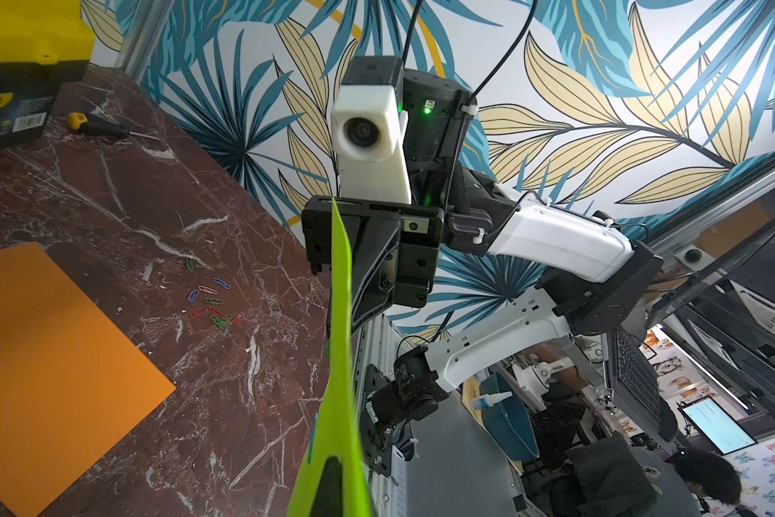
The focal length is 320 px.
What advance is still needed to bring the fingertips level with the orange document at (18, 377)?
Approximately 5.9 inches.
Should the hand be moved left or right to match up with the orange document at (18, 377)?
Left, that's it.
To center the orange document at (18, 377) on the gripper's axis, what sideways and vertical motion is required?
It's 10.9 inches left and 4.0 inches down.
